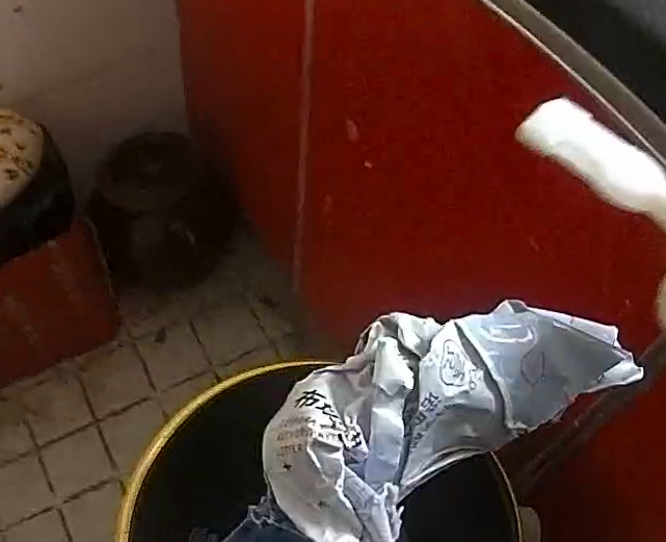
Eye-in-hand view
far object pixel (235, 140) vs pixel (509, 247) - Pixel (235, 140)
3D distance between pixel (314, 251) and pixel (210, 471) - 364 millimetres
distance pixel (610, 448) to pixel (545, 517) - 136 millimetres
pixel (545, 517) camera depth - 469 millimetres
pixel (5, 430) distance from pixel (509, 247) - 801 millimetres
depth to pixel (210, 471) - 433 millimetres
pixel (5, 430) distance from lens - 856 millimetres
